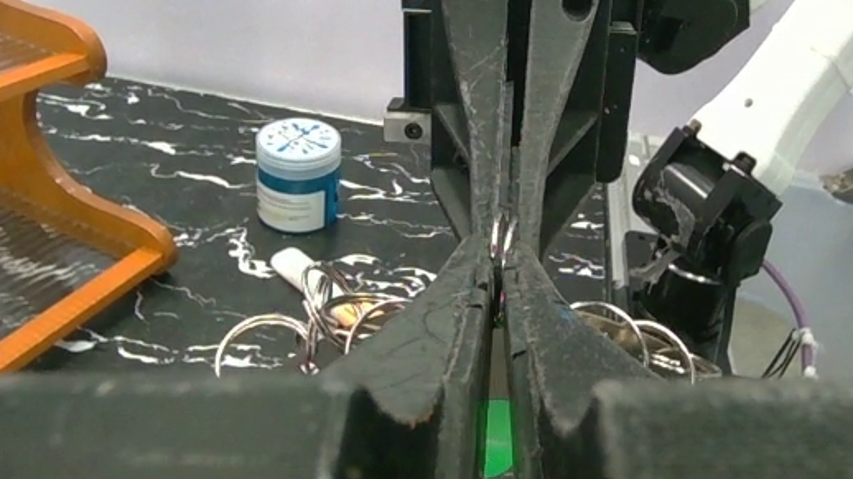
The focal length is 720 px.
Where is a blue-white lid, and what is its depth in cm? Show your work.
Location: (300, 144)
Endpoints: (257, 148), (340, 148)
Apparent size = 340 − 257 = 83 px
Real size ≈ 6.1 cm
Depth = focal length × real size / apparent size = 720 × 6.1 / 83 = 52.9 cm
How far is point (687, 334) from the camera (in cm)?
51.4
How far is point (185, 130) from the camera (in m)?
0.669
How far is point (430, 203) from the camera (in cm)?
63.2
